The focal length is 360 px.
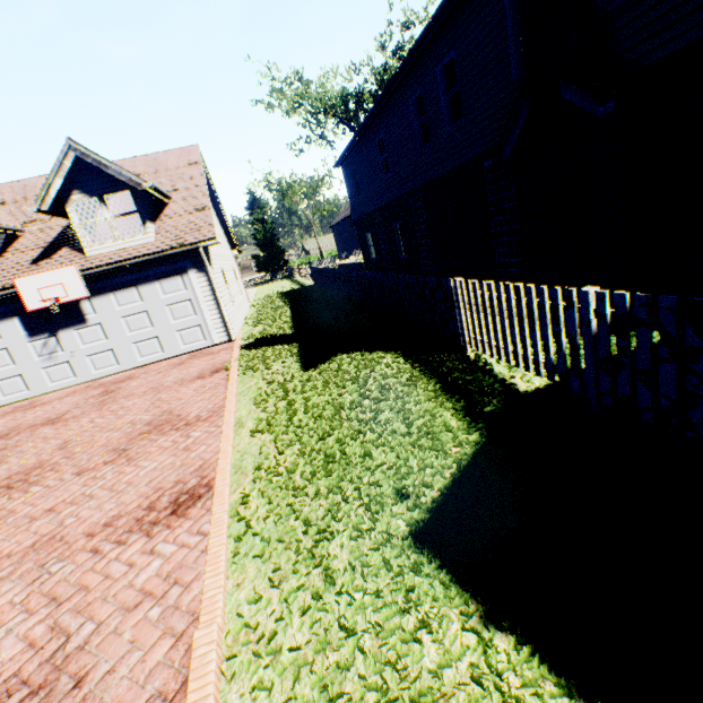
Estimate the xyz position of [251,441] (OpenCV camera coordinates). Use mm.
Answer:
(-1547, 1392, 5639)

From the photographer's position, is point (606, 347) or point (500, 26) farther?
point (500, 26)

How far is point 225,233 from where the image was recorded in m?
20.5

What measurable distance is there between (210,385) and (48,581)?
512 centimetres

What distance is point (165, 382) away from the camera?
10.0m

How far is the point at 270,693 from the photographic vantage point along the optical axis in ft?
8.23

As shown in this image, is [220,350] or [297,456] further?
[220,350]

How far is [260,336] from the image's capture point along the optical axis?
12127mm

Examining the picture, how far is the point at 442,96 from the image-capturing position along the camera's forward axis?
9.94 m

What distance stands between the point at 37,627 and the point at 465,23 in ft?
41.3

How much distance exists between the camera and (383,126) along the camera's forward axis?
47.1ft

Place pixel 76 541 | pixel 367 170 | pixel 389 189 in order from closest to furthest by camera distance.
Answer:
pixel 76 541 < pixel 389 189 < pixel 367 170

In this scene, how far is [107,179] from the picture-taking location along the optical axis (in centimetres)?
1138

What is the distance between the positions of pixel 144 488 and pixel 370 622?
383 cm

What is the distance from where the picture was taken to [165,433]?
6653 mm

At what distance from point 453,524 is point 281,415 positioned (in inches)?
141

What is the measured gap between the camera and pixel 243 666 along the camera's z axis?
2.65 metres

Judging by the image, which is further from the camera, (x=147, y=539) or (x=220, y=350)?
(x=220, y=350)

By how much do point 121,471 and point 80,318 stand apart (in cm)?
875

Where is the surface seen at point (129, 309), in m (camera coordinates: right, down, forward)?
(-7.46, -1.43, 12.21)

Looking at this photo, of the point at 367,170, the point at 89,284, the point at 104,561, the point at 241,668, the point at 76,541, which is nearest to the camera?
the point at 241,668

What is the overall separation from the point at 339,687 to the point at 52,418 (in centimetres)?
1029

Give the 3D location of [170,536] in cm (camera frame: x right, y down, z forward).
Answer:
(-201, 205, 405)
